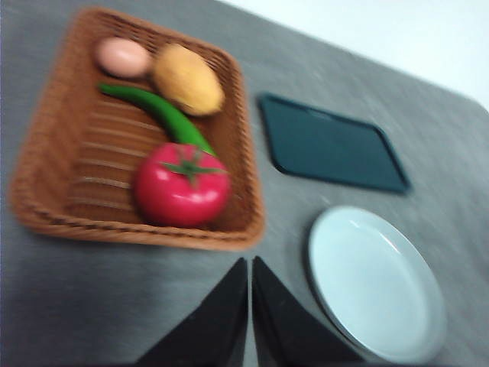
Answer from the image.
If this photo were turned upside down, which would then appear higher in it: the green pepper near 184,131 or the egg near 123,57?
=> the green pepper
Suppose the image is mirrored across its horizontal midline. Is the egg near 123,57 then right or left of centre?
=> left
Sweeping right in the camera image, does the gripper travel away from or toward the tomato near 182,186?
=> away from
If this photo were printed on thin paper and viewed from the printed side, on which side would the egg near 123,57 be: right or left?
=> left
